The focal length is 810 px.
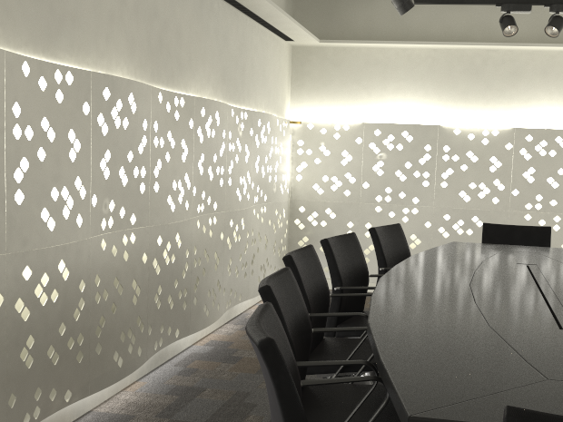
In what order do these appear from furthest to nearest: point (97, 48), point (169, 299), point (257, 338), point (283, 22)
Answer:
point (283, 22) → point (169, 299) → point (97, 48) → point (257, 338)

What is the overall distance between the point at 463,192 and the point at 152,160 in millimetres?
3411

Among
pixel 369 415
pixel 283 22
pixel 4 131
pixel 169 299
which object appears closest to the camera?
pixel 369 415

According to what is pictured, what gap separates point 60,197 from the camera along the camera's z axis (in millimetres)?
2987

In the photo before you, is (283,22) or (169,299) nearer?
(169,299)

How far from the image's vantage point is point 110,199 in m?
3.44

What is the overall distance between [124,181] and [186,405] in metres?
1.04

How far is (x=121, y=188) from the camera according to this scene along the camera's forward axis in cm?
354

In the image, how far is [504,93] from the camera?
21.0ft

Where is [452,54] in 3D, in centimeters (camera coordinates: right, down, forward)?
(138, -125, 649)

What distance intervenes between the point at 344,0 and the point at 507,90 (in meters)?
1.51

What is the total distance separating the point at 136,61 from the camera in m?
3.77

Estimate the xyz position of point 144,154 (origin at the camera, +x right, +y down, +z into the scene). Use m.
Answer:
(-0.62, -0.26, 3.75)

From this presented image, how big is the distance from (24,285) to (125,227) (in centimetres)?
88

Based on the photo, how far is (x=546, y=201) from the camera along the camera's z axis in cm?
626

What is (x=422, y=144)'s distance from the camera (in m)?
6.43

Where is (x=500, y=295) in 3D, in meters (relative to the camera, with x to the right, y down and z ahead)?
(0.78, 0.30, 2.81)

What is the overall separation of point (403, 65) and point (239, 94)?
5.91ft

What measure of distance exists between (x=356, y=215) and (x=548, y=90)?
181cm

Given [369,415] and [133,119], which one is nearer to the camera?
[369,415]

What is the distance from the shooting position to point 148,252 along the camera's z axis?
384 cm

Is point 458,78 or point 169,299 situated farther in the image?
point 458,78

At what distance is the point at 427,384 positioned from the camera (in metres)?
1.64
